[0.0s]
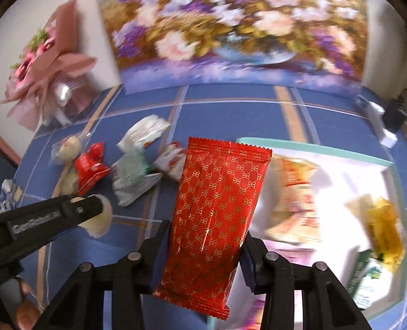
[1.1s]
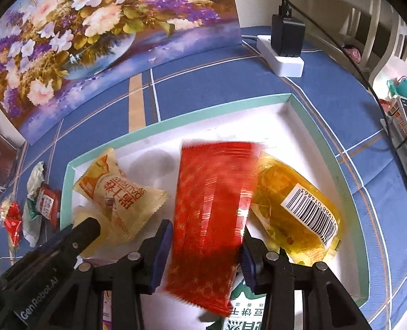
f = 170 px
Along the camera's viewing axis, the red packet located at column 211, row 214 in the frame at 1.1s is 10.0 centimeters out.
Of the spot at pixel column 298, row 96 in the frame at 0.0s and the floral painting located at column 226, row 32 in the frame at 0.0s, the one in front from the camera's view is the floral painting located at column 226, row 32 in the frame at 0.0s.
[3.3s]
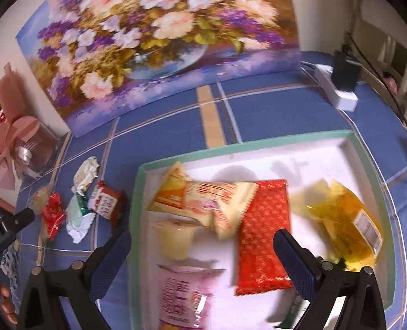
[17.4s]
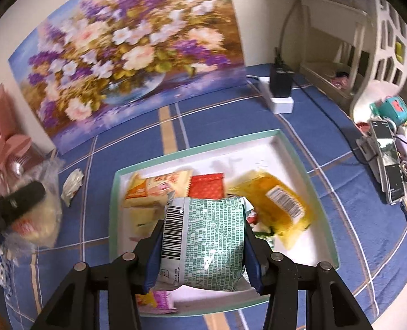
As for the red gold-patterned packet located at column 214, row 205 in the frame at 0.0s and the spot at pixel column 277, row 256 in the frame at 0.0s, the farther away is the red gold-patterned packet located at column 214, row 205 in the frame at 0.0s.
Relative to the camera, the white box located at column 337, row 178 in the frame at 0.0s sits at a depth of 19.2 centimeters.
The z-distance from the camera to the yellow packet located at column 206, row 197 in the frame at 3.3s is 15.8 centimeters.
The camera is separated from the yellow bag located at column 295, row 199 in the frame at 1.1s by 9.7 centimeters.
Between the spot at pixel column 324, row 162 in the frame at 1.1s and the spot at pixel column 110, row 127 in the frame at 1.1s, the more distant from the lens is the spot at pixel column 110, row 127 in the frame at 1.1s.
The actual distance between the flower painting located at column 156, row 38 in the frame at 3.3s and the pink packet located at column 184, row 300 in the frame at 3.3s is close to 38.8 centimeters.
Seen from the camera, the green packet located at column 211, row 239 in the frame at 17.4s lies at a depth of 9.0 centimeters.
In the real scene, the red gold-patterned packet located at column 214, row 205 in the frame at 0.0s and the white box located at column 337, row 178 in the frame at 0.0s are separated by 21.2 centimeters, point to point.
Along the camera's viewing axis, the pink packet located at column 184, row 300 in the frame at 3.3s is 11.3 centimeters out.
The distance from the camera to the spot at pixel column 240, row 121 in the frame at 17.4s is 33.4 centimeters.
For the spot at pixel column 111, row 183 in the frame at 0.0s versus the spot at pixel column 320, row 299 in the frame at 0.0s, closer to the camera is the spot at pixel column 320, row 299 in the frame at 0.0s.
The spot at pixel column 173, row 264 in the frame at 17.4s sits 8.3 centimeters from the camera.
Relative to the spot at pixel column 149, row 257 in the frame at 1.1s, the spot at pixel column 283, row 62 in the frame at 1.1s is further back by 13.3 centimeters.
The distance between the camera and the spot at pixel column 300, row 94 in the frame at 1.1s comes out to 20.5 centimeters.
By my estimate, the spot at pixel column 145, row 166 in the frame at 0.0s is 21.1 centimeters from the camera.
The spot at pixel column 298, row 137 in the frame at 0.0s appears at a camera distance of 24.1 centimeters.
